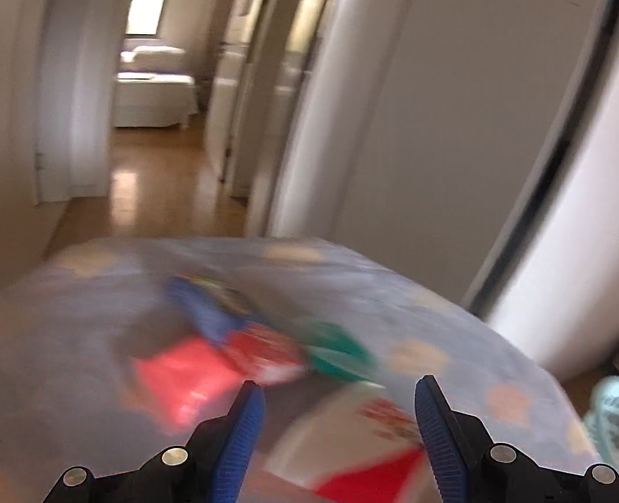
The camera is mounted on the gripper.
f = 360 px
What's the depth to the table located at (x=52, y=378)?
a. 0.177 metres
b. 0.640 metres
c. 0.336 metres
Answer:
a
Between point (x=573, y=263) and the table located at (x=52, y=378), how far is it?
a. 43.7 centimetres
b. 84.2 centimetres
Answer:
b
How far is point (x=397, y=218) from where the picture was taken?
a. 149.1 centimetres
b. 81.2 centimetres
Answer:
b
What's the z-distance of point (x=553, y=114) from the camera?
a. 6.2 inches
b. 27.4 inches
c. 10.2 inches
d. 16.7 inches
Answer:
d
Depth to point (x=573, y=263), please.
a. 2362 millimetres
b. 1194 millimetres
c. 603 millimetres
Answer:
c
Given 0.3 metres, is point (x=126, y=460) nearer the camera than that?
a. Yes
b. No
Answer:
a
